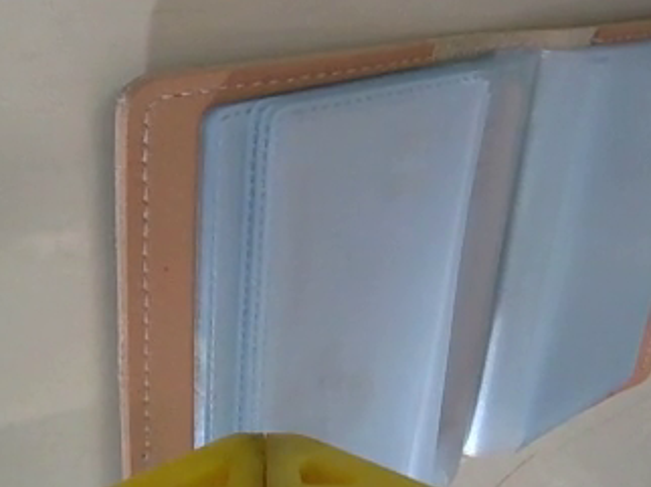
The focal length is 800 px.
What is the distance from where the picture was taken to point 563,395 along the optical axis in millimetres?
201

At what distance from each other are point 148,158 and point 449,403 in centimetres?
9.3

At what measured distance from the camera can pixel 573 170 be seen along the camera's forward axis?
16.8cm

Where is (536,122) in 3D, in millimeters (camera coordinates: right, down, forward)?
(40, -23, 154)

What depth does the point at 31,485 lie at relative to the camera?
0.128 m

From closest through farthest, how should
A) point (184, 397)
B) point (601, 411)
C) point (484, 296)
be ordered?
point (184, 397) → point (484, 296) → point (601, 411)

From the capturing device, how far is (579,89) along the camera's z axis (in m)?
0.159

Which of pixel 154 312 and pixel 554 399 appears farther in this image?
pixel 554 399

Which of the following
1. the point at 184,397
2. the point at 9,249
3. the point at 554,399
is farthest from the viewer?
the point at 554,399

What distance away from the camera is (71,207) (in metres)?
0.111

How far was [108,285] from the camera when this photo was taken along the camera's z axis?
0.120 meters

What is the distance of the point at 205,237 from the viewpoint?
0.392 ft

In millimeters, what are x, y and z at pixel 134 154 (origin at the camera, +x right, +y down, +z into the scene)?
(-27, -13, 110)

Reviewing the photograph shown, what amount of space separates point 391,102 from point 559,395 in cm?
10.4

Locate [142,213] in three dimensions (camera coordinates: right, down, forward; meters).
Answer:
(-0.027, -0.004, 0.113)

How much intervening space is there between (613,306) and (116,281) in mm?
129

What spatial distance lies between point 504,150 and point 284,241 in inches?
1.95

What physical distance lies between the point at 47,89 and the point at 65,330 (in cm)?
3.8

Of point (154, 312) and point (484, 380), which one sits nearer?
point (154, 312)

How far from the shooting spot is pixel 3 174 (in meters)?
0.102

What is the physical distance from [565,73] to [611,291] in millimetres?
64

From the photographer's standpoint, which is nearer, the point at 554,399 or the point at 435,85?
the point at 435,85

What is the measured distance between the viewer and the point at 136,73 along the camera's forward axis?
0.355ft
